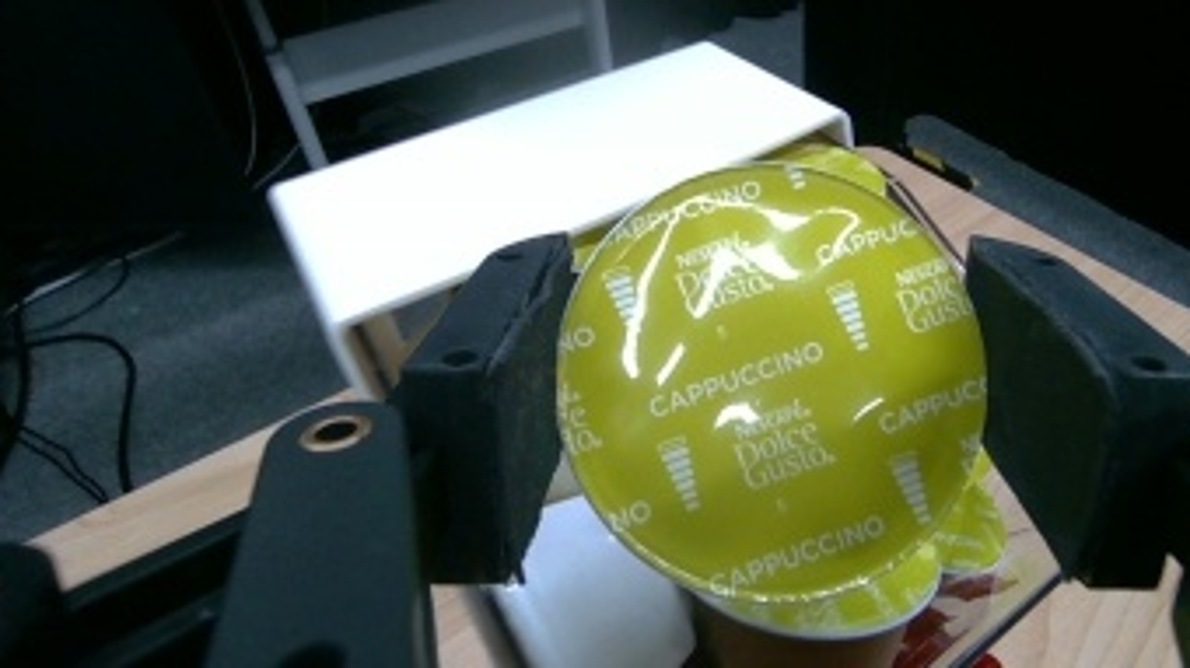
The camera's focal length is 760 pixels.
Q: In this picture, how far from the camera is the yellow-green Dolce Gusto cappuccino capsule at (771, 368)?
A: Estimated at 0.082 m.
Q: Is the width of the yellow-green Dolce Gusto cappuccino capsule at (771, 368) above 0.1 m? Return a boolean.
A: false
